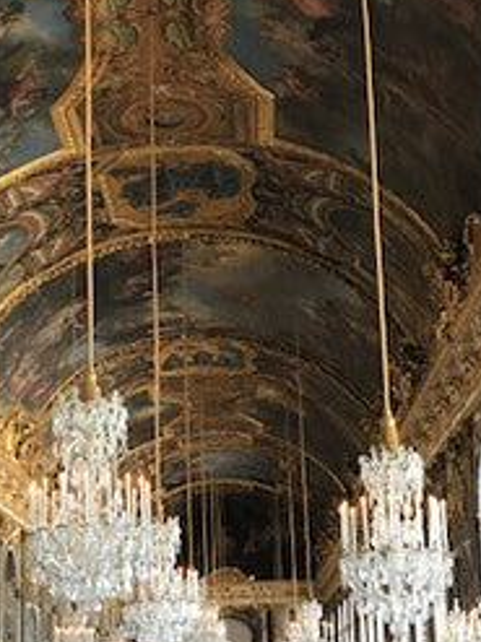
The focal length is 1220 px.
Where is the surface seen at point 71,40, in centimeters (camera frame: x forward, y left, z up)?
(1644, 226, 373)

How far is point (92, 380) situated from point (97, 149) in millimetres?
11681

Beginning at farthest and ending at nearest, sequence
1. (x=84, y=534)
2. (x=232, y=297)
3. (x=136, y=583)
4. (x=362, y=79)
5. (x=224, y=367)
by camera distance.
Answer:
(x=224, y=367) > (x=232, y=297) > (x=362, y=79) > (x=136, y=583) > (x=84, y=534)

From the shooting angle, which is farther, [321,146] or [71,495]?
[321,146]

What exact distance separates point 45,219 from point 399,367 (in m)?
8.02

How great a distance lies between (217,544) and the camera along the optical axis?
51025 millimetres

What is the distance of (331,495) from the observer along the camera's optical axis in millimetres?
42967

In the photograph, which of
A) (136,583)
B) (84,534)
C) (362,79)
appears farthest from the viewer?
(362,79)

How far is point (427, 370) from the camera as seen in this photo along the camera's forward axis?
21.7m

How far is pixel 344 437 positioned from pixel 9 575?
36.9ft

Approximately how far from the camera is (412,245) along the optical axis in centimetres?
1998

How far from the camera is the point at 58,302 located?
24989mm

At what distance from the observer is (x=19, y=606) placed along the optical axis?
28.1 meters

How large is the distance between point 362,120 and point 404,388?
827 cm

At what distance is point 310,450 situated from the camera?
39.5m

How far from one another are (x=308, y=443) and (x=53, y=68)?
77.7 ft

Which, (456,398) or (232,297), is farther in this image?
(232,297)

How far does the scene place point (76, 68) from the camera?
17083mm

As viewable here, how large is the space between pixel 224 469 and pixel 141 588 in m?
33.5

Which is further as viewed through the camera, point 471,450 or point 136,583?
point 471,450

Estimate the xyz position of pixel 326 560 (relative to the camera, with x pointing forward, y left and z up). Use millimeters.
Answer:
(43974, -3086, -8635)

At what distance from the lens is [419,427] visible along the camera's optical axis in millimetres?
22932

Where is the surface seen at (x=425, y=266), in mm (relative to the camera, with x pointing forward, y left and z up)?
(19944, -2925, 851)
